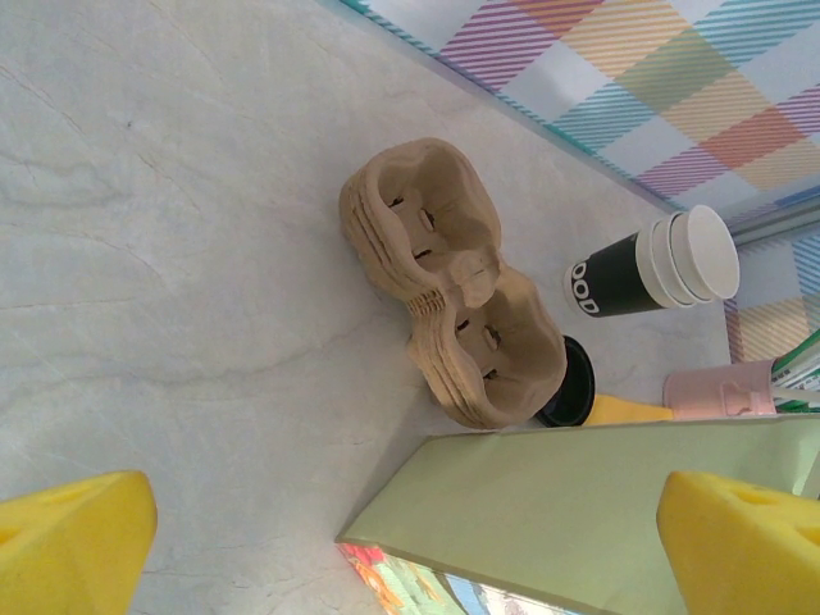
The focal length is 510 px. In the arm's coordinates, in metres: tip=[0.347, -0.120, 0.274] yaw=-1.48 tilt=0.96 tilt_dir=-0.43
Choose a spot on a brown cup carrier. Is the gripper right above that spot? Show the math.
Brown cup carrier: pixel (419, 218)
Going straight down, the gripper lands at: (153, 491)
Offset right in the image ≈ 0.156 m
Offset up in the image ≈ 0.203 m
Image right, in the arm's axes = (cos(yaw), sin(yaw)) = (cos(-1.48), sin(-1.48)) = (0.091, -0.996)
Image up, in the arm's axes = (-sin(yaw), cos(yaw)) = (0.996, 0.091)
Move = offset right × image right + offset up × image up = 0.156 × (0.091, -0.996) + 0.203 × (0.996, 0.091) = (0.216, -0.137) m
Goal = tip + move = (0.347, -0.120) + (0.216, -0.137) = (0.563, -0.257) m
Distance to move = √(0.216² + (-0.137)²) = 0.256 m
Lined up (within 0.02 m)? 0.256 ≥ 0.02, so no
